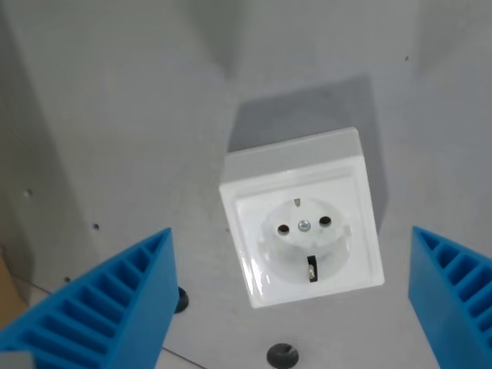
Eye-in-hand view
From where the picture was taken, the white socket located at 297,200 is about 249 mm away.
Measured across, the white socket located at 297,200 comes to 60 mm.
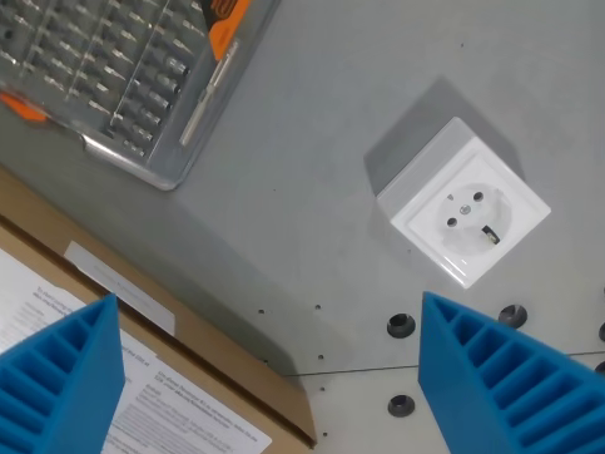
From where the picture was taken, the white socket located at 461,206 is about 414 mm away.
